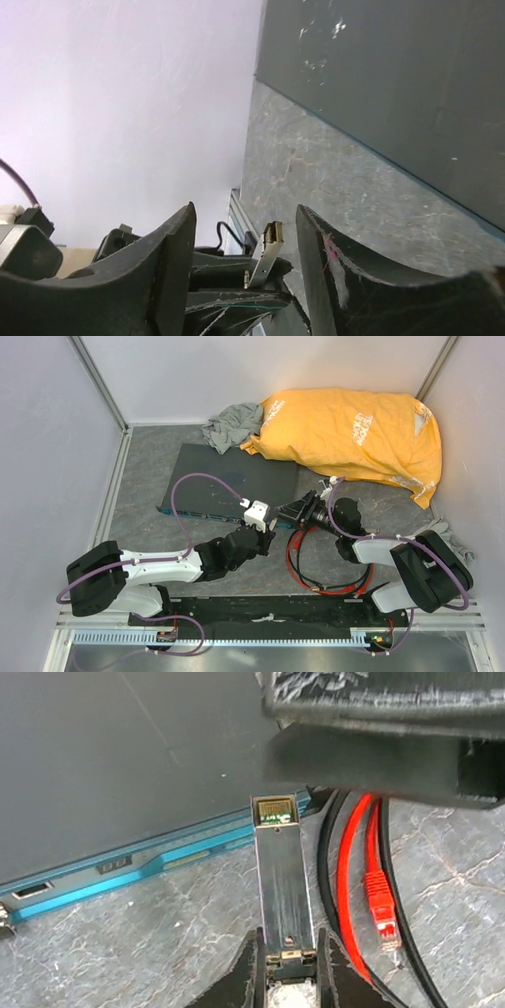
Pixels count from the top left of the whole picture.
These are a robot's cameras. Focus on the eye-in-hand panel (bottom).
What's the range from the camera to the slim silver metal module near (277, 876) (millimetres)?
approx. 132 mm
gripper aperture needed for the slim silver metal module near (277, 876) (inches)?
approx. 0.5 in
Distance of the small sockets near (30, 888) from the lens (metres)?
approx. 0.214 m
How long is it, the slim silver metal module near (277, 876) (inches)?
approx. 2.1 in
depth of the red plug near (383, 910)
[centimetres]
approx. 25.9 cm
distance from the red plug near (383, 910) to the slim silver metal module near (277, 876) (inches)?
approx. 5.4 in
